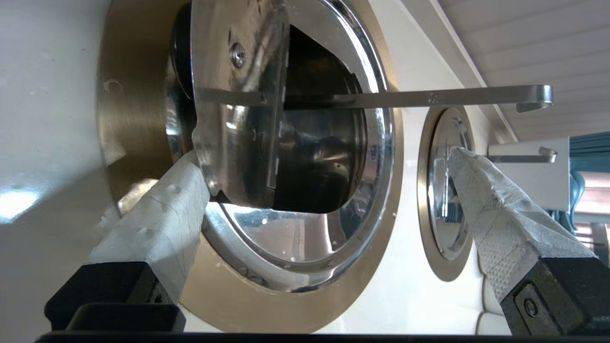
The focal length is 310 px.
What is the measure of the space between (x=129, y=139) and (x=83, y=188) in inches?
1.06

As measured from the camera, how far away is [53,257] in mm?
114

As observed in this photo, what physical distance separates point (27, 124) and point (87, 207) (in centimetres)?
3.6

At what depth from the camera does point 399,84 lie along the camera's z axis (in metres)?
0.349

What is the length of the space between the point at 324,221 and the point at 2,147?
0.624ft

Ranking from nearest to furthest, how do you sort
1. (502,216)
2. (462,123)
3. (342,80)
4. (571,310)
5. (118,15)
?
(571,310) → (502,216) → (118,15) → (342,80) → (462,123)

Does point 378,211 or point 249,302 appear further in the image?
point 378,211

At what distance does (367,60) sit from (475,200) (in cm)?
20.6

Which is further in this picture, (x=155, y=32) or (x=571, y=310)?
(x=155, y=32)

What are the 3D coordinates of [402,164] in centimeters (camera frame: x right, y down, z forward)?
(11.2, -1.3, 35.6)

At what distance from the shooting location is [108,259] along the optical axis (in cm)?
7.5

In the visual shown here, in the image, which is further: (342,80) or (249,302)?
(342,80)

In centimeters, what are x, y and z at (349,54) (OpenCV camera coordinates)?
(3.7, -10.2, 26.1)

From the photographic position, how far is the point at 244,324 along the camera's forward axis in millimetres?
180

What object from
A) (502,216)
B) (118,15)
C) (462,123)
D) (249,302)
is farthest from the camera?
(462,123)

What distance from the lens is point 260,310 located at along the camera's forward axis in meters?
0.189

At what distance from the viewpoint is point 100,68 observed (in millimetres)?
125

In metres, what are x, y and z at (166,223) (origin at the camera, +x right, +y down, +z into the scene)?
(-0.039, 0.014, 0.087)

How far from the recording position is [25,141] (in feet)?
0.356

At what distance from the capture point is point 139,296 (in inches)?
2.81

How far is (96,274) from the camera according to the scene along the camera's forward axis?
0.072 m

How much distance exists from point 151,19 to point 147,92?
1.30 inches

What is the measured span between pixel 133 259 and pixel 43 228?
65 millimetres
